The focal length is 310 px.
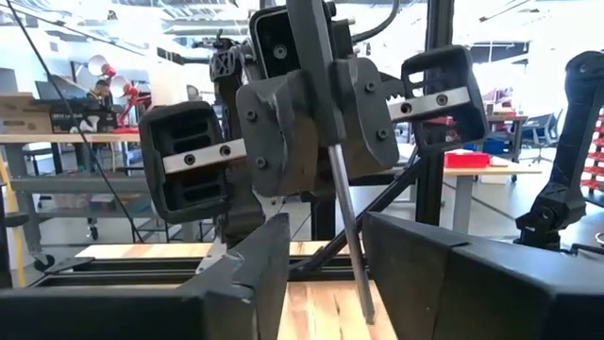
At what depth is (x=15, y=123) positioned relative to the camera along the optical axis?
6.316 ft

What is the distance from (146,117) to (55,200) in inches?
109.47

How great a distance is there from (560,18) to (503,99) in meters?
1.199

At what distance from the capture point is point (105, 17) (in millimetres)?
4351

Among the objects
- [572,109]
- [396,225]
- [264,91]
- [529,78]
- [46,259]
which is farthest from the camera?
[529,78]

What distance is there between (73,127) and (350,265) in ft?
7.034

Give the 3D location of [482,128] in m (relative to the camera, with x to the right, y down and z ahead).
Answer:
(0.097, -0.024, 0.166)

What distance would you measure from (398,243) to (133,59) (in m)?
5.444

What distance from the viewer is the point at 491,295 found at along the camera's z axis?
0.161 feet

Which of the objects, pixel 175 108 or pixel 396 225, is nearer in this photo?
pixel 396 225

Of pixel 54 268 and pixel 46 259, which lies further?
pixel 46 259

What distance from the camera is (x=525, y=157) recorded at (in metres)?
3.649

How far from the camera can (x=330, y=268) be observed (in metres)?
0.595

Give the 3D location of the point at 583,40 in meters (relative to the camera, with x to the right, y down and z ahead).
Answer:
(3.653, -1.737, 3.970)

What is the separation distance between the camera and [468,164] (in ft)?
6.910

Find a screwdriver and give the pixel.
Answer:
[346, 203]

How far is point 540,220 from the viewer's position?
59.2cm

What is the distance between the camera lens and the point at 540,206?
59.3cm
